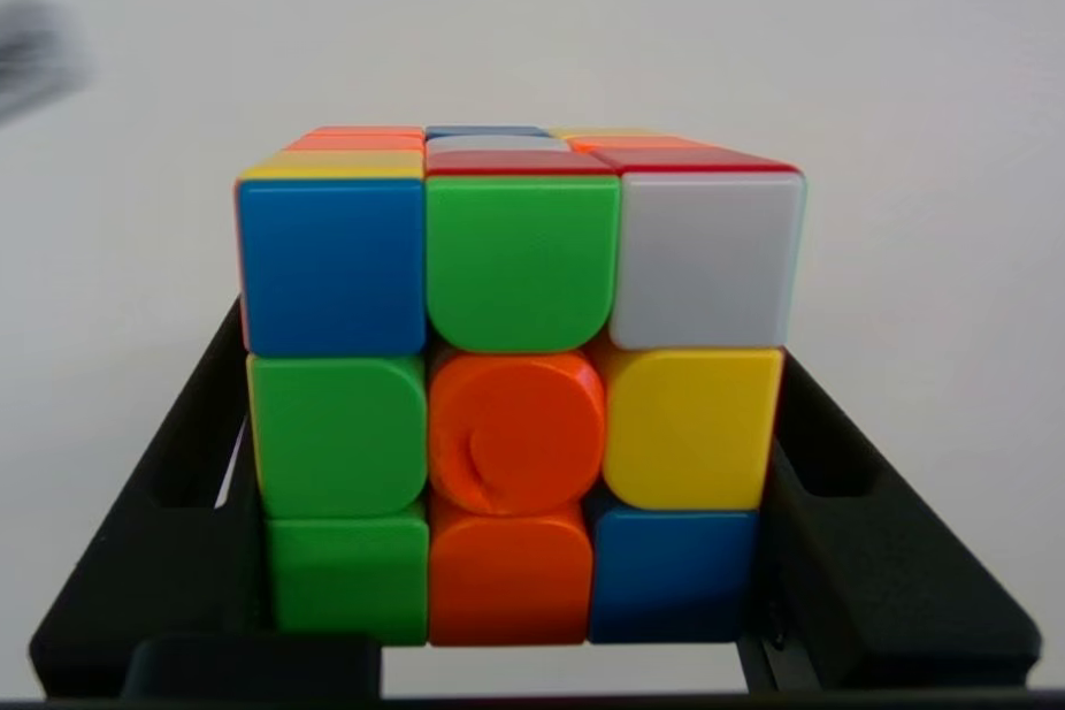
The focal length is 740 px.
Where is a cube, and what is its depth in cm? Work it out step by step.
Pixel: (335, 406)
Endpoints: (254, 436), (424, 436)
Size in pixels = 424 - 254 = 170 px
Physical size ≈ 1.8 cm
Depth = focal length * physical size / size in pixels = 740 * 1.8 / 170 = 7.8 cm
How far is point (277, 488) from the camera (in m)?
0.082
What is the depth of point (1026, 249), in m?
0.253
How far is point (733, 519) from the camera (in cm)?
8.5
